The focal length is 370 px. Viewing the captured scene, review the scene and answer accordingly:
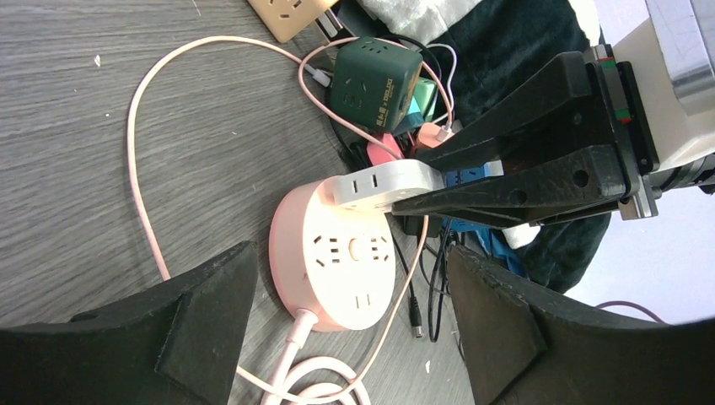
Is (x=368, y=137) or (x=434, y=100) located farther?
(x=434, y=100)

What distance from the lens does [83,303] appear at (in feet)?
0.480

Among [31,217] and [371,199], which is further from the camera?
[371,199]

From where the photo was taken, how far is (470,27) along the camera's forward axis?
1.090ft

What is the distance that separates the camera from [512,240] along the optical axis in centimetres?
44.7

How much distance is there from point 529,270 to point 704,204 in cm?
42.8

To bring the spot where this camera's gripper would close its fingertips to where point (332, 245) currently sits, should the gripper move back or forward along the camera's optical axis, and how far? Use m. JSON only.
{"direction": "forward", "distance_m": 0.069}

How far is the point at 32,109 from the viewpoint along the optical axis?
0.493ft

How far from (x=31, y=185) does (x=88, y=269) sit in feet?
0.130

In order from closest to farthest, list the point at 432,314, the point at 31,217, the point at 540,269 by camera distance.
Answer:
the point at 31,217, the point at 432,314, the point at 540,269

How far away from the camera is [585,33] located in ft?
1.158

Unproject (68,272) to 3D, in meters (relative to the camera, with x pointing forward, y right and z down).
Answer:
(0.145, -0.116, 0.027)

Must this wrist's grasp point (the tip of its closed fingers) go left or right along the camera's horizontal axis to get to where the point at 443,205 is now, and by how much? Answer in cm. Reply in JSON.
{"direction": "right", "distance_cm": 5.2}

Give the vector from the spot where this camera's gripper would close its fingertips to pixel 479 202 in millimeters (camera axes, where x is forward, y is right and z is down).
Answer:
(48, 69, -19)

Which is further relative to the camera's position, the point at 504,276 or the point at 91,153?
the point at 91,153

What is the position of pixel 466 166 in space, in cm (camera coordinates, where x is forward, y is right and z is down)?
(22.9, 6.9, -2.4)

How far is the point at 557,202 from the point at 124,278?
0.198 meters

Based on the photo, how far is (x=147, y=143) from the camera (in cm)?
18.4

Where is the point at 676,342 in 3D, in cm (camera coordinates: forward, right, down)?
(4.5, 4.0, 1.7)

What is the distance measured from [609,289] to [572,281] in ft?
1.236

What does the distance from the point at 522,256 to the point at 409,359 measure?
0.234m

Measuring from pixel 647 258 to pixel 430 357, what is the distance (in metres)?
0.632

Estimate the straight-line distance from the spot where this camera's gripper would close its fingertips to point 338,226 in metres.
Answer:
0.077

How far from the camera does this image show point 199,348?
0.304 feet

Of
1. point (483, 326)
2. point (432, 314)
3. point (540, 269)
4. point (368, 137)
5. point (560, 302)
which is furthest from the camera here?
point (540, 269)

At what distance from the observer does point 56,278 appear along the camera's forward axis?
0.142 meters

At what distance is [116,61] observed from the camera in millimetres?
182
